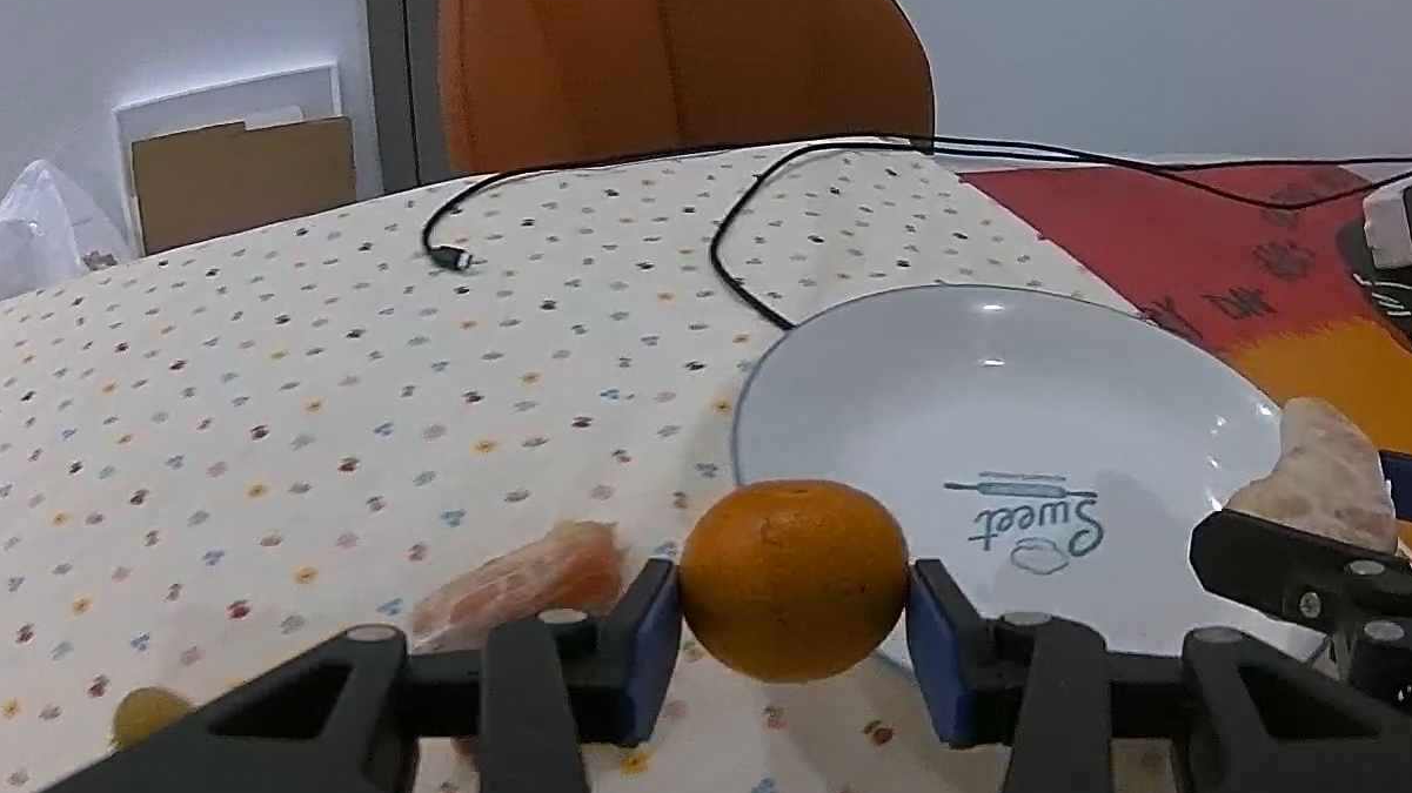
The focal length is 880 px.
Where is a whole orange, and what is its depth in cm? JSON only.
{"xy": [795, 582], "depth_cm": 14.0}
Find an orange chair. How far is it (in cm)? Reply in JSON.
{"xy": [680, 34], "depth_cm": 69.2}
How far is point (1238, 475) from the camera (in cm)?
29.7
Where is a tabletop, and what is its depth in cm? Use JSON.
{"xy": [219, 410], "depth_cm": 30.4}
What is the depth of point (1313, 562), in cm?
14.9
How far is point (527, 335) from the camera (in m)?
0.367
